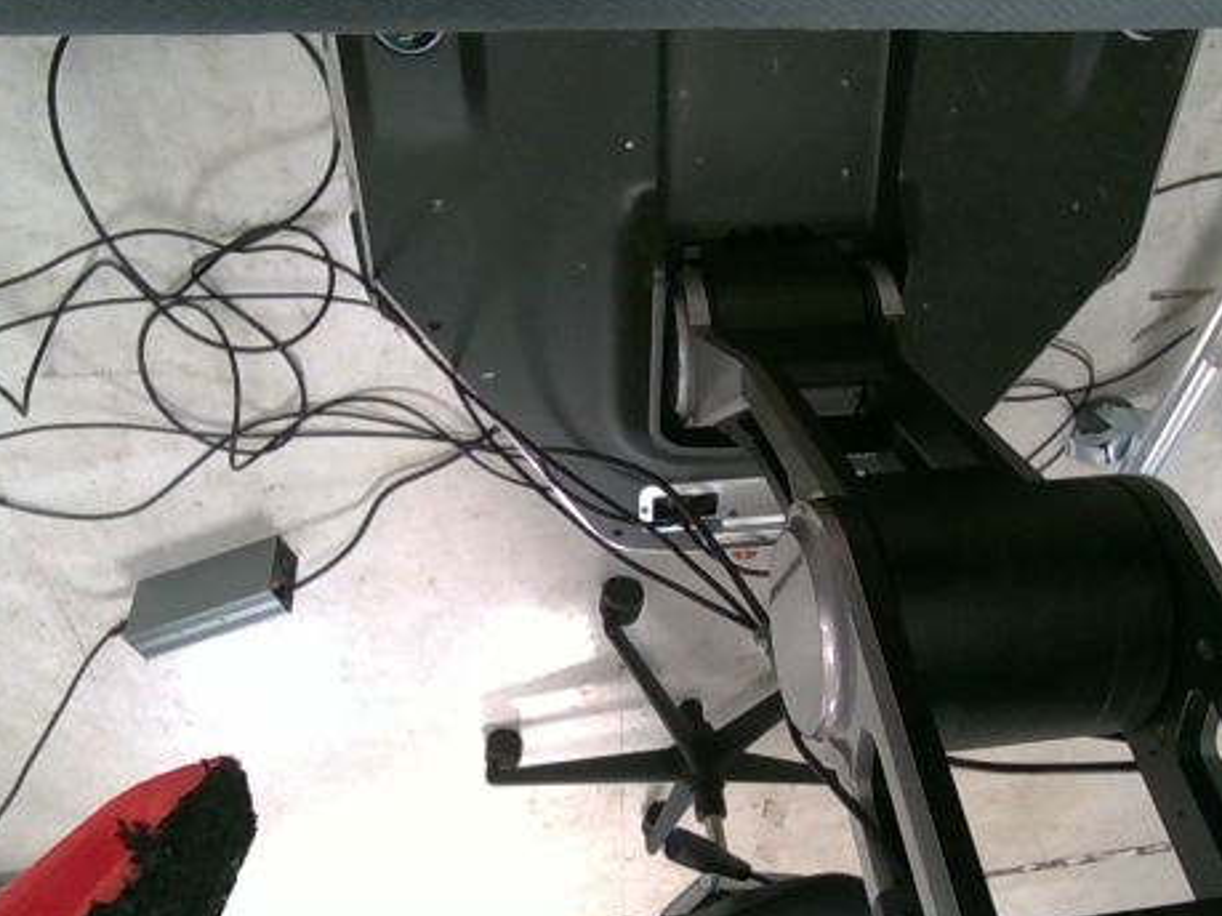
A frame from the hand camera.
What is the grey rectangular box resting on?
The grey box is resting on the pale floor.
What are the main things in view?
Black cables, a grey box, a wheeled chair base, a robot arm, a dark panel and a red and black tip
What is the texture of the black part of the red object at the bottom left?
The black part looks rough and crumbly, with a ragged edge against the red.
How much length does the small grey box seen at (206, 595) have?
0.8ft
